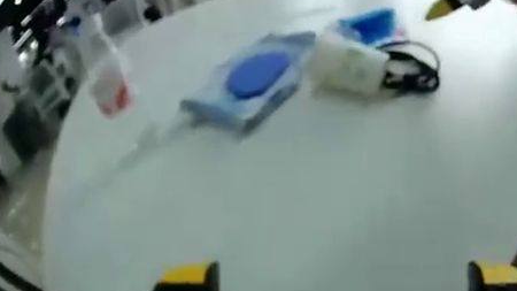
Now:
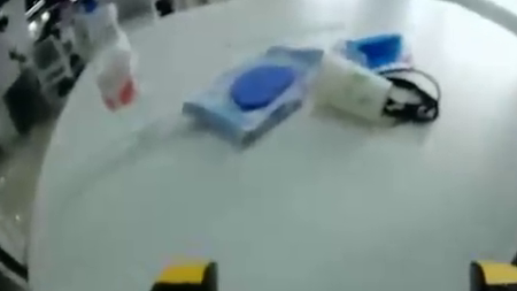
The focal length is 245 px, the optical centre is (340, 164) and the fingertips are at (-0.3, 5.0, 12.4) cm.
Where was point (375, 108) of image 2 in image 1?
[373, 82]
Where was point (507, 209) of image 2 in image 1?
[514, 181]
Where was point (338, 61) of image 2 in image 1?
[332, 40]
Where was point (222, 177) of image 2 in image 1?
[225, 168]
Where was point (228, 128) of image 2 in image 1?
[227, 120]
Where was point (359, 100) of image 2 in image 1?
[356, 76]
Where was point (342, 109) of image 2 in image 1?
[340, 87]
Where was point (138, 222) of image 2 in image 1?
[144, 224]
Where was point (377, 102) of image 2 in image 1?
[375, 76]
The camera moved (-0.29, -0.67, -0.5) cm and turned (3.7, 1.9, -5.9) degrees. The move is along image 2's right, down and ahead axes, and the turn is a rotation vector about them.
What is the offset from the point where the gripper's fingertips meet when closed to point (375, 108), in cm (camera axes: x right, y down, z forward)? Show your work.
In image 1: (373, 82)
Lens distortion: small
Without the rotation = (373, 82) rotated by (-3.7, -1.9, 5.9) degrees = (371, 103)
Parallax in y = 103 - 108 = -5 px, too small to triangulate
Depth ~ 26.5 cm
Right of the camera = (x - centre x) * depth / focal length = (375 - 340) * 26.5 / 245 = 3.8 cm
Down from the camera = (y - centre y) * depth / focal length = (108 - 164) * 26.5 / 245 = -6.1 cm
From the fingertips = (right, down, depth) - fingertips = (3.8, -6.1, 26.5) - (-0.3, 5.0, 12.4) = (4.1, -11.1, 14.1) cm
If I closed now, would that point be between the fingertips? no
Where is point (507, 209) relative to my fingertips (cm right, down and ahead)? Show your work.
In image 1: (514, 181)
Lens distortion: too large to triangulate
Depth ~ 23.0 cm
Right of the camera ~ 19.1 cm
Down from the camera ~ 5.2 cm
From the fingertips = (right, down, depth) - fingertips = (19.1, 5.2, 23.0) - (-0.3, 5.0, 12.4) = (19.4, 0.2, 10.6) cm
If I closed now, would that point be between the fingertips? no
